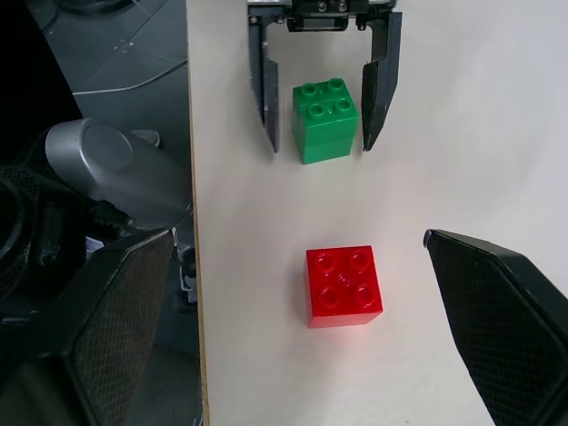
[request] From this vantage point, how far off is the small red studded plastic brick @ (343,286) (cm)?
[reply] About 16 centimetres.
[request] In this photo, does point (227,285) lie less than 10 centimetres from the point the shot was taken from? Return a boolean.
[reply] false
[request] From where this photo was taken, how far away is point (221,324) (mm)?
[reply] Roughly 184 millimetres from the viewpoint.
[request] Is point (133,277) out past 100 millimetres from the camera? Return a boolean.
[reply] false
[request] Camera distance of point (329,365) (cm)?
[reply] Approximately 18 centimetres.
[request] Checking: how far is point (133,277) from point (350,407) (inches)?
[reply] It's about 5 inches.
